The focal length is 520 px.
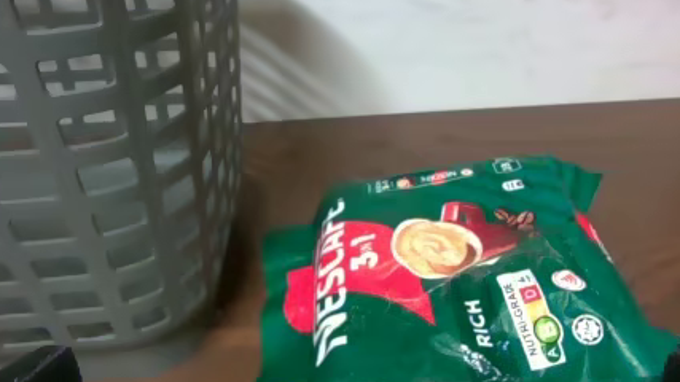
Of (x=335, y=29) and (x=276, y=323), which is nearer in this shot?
(x=276, y=323)

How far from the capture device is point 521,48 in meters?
0.597

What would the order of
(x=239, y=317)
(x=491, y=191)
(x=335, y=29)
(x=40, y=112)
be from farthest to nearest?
(x=335, y=29) → (x=239, y=317) → (x=491, y=191) → (x=40, y=112)

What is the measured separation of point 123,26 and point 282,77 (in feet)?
1.364

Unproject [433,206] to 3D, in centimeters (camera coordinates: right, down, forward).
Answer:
(5.7, 0.9, 30.7)

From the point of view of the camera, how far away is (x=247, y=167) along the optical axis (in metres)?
0.526

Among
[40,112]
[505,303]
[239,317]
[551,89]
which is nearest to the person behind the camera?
[40,112]

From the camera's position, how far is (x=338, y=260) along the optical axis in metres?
0.282

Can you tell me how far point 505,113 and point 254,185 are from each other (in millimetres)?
316

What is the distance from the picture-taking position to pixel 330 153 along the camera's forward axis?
0.542 m

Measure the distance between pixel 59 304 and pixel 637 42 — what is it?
0.646 meters

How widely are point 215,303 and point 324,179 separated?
7.22 inches

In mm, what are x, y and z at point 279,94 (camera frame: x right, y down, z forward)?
(-68, -111, 609)

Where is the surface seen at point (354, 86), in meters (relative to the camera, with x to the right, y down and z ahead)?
(0.018, -0.122, 0.609)

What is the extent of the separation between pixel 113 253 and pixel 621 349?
0.742 ft

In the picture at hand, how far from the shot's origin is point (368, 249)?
28.0 centimetres

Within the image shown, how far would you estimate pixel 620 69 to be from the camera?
0.616 metres

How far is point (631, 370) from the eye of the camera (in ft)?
0.648

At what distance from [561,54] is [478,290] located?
469mm

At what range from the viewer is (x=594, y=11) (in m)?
0.579

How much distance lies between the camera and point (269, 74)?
597mm

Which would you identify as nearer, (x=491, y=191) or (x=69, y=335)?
(x=69, y=335)

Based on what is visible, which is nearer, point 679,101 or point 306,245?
point 306,245
